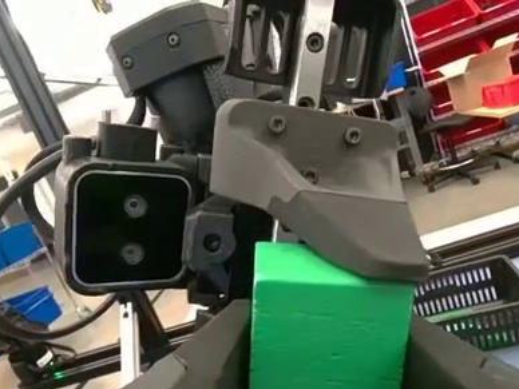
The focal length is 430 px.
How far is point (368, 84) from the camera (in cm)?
14.7
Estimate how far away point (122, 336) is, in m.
0.624
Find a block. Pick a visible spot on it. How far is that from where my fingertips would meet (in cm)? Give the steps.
Where the fingertips would meet: at (310, 316), depth ≈ 10.9 cm
Block: at (328, 328), depth ≈ 8.1 cm
Forward = object depth − fingertip depth = 8.1 − 10.9 = -2.8 cm
Right of the fingertips ≈ 0.1 cm
Down from the fingertips ≈ -0.3 cm
Distance = √(forward² + right² + down²) = √((-2.8)² + 0.1² + (-0.3)²) = 2.8 cm
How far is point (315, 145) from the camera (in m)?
0.121
